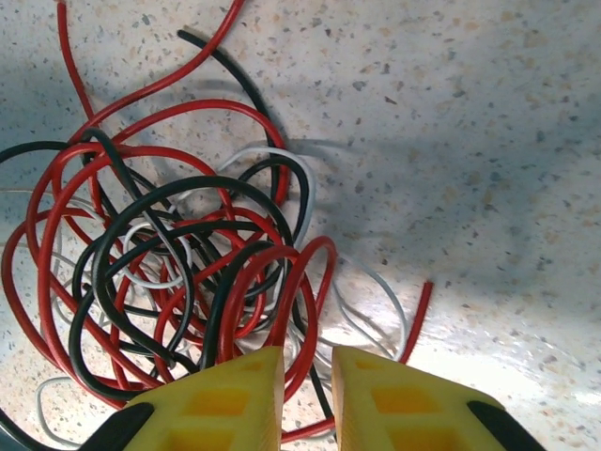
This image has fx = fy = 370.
Give me the range from the camera to the spot at pixel (69, 80). Measure in cm. No need to be exact.
=> It's about 18cm away.
Of the two, the spot at pixel (387, 337) and the spot at pixel (550, 108), which one is farther back?
=> The spot at pixel (387, 337) is farther.
In the actual world, the spot at pixel (495, 196) is how far from the spot at pixel (218, 221) (cm)? No need to be exact.
=> They're about 9cm apart.
depth of the spot at pixel (305, 202)
Measure in cm. No need to be exact.
=> Roughly 13cm.
What is the distance between the camera and the spot at pixel (495, 196) (cm)? No need to be exact.
=> I'd estimate 11cm.
the spot at pixel (218, 221) further than 8.2cm from cam
True or false?
=> true
